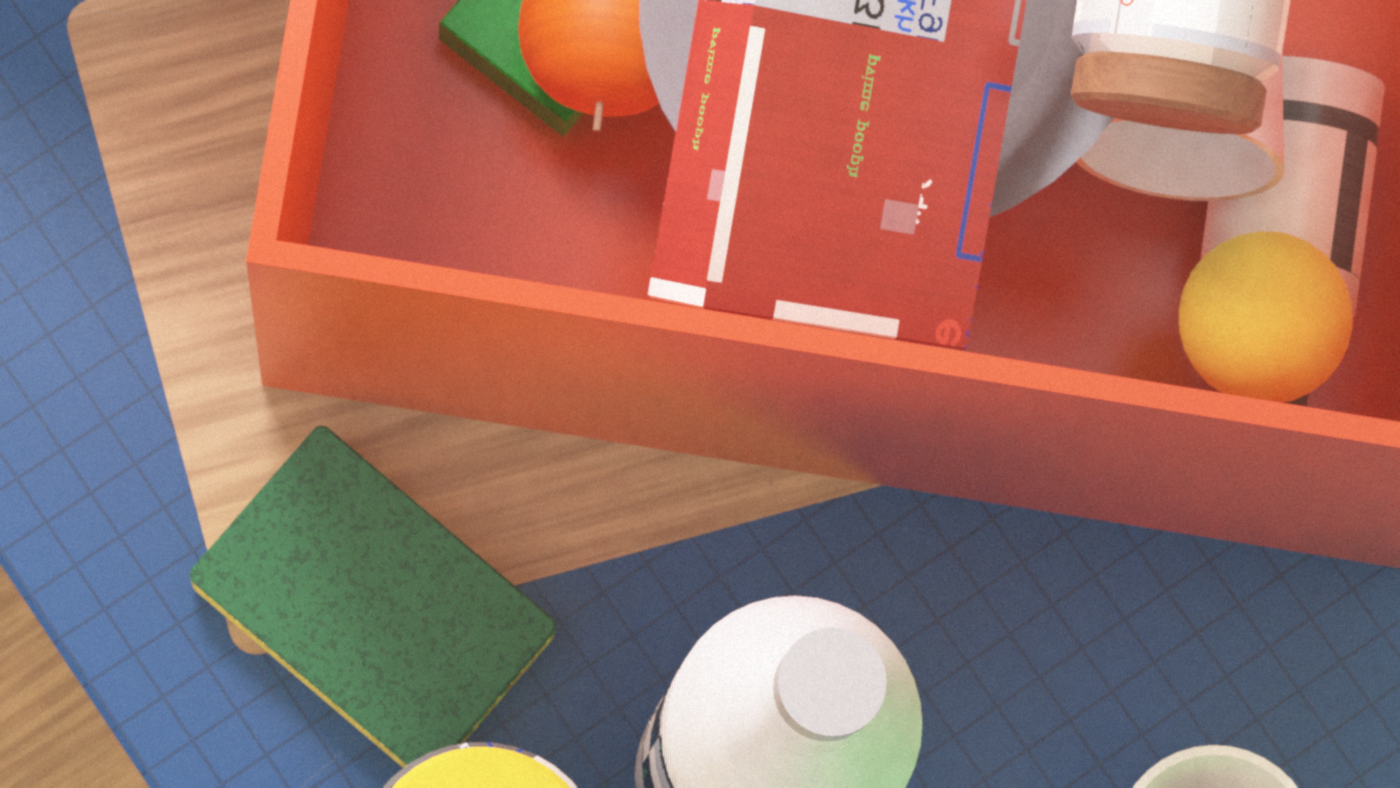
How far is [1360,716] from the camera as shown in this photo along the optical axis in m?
1.65

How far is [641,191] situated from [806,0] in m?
0.20

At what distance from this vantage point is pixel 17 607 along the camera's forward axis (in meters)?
2.32

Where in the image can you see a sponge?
(372, 601)

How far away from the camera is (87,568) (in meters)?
1.63

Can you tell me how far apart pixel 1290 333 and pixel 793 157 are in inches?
7.56

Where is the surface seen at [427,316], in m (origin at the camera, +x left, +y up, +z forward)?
(0.083, 0.023, 1.468)

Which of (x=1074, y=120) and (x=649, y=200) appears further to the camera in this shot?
(x=649, y=200)

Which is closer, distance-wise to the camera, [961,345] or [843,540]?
[961,345]

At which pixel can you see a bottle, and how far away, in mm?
(786, 705), 1332 mm

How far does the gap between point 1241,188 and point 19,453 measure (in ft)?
1.38

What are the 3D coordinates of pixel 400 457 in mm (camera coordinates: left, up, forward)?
(101, -22, 1640)

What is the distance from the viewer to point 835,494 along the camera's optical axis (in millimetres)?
1648

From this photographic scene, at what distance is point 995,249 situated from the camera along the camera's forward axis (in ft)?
5.45

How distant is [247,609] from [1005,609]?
10.13 inches

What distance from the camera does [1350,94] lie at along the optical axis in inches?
64.07

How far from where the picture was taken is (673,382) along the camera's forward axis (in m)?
1.51

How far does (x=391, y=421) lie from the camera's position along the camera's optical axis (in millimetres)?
1642
